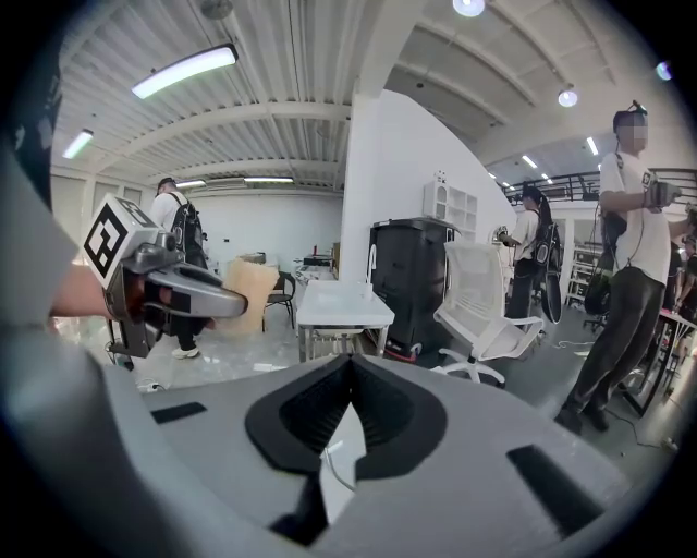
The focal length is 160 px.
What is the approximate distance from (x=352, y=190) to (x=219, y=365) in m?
2.05

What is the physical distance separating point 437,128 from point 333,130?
196.8 cm

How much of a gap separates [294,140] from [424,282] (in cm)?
315.9

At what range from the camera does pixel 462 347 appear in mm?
1246

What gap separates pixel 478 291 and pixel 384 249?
2.469ft

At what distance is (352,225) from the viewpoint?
1476mm

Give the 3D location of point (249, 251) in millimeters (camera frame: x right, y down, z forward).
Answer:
(-3057, -595, 4337)

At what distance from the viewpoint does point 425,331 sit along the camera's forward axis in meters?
1.17

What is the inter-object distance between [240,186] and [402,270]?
5019mm

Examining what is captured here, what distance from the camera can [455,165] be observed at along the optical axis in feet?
8.04

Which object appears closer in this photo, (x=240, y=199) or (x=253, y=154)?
(x=253, y=154)

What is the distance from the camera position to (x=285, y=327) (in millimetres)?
2058

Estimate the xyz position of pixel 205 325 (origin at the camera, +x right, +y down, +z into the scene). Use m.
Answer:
(-0.166, 0.061, 0.141)

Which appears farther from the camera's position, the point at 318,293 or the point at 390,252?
the point at 390,252

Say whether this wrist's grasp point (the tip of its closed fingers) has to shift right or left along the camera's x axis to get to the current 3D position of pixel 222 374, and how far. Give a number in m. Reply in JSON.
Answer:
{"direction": "left", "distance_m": 1.128}

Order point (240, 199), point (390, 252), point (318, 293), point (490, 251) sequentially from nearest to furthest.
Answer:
point (490, 251)
point (318, 293)
point (390, 252)
point (240, 199)

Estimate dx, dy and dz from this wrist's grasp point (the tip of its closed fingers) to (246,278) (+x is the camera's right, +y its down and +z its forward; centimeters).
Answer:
(-10.8, -4.5, 5.2)

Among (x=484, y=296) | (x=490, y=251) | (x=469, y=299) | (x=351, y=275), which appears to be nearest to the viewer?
(x=490, y=251)

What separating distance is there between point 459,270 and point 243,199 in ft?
17.61

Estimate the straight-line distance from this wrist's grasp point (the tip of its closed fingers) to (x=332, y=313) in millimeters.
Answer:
693

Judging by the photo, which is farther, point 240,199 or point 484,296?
point 240,199

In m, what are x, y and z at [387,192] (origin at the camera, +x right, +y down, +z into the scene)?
(0.511, -1.195, 2.302)

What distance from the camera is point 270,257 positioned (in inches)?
176.60

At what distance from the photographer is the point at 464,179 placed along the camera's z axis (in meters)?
2.52

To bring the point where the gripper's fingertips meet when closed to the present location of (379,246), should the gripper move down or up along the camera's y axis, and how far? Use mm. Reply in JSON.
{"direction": "up", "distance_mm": 261}

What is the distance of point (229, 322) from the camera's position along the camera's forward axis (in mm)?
153

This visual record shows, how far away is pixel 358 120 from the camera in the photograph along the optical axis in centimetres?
127.0
